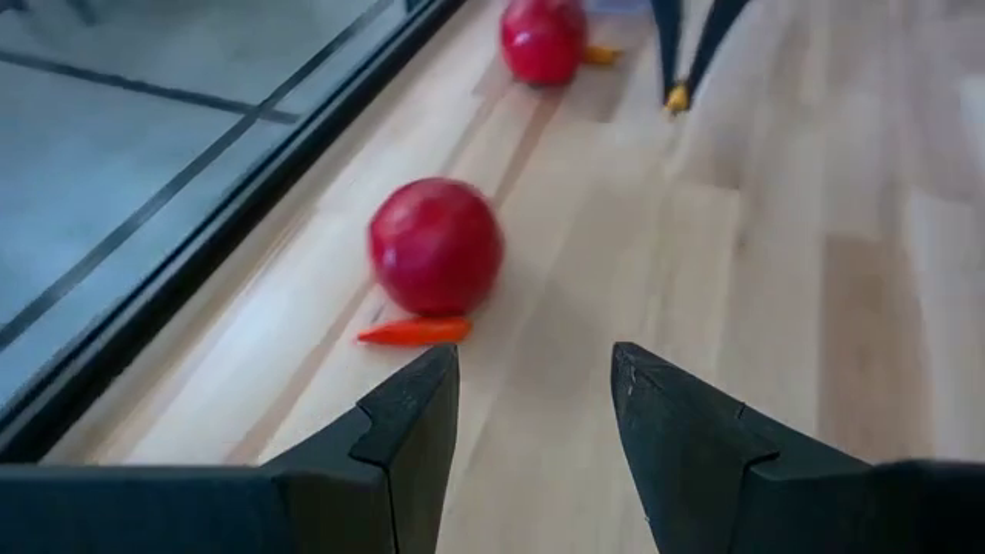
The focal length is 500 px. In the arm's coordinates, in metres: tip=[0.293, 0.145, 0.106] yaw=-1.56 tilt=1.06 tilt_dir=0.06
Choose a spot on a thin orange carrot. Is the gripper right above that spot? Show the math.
Thin orange carrot: pixel (419, 331)
Going straight down, the gripper lands at: (550, 517)
Gap right in the picture ≈ -0.057 m
Gap up in the picture ≈ 0.084 m
Picture right, in the arm's axes = (cos(yaw), sin(yaw)) = (cos(-1.56), sin(-1.56)) = (0.011, -1.000)
Picture up, in the arm's axes = (-sin(yaw), cos(yaw)) = (1.000, 0.011)
Move = gap right × picture right + gap up × picture up = -0.057 × (0.011, -1.000) + 0.084 × (1.000, 0.011) = (0.083, 0.058) m
New position = tip + move = (0.293, 0.145) + (0.083, 0.058) = (0.376, 0.203) m
Distance to move = √(0.083² + 0.058²) = 0.101 m
Lined up (within 0.02 m)? 0.101 ≥ 0.02, so no
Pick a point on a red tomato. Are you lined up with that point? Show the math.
Red tomato: pixel (436, 236)
Going straight down, the gripper lands at: (550, 517)
Gap right in the picture ≈ -0.042 m
Gap up in the picture ≈ 0.102 m
Picture right, in the arm's axes = (cos(yaw), sin(yaw)) = (cos(-1.56), sin(-1.56)) = (0.011, -1.000)
Picture up, in the arm's axes = (-sin(yaw), cos(yaw)) = (1.000, 0.011)
Move = gap right × picture right + gap up × picture up = -0.042 × (0.011, -1.000) + 0.102 × (1.000, 0.011) = (0.102, 0.043) m
New position = tip + move = (0.293, 0.145) + (0.102, 0.043) = (0.395, 0.188) m
Distance to move = √(0.102² + 0.043²) = 0.111 m
Lined up (within 0.02 m)? 0.111 ≥ 0.02, so no
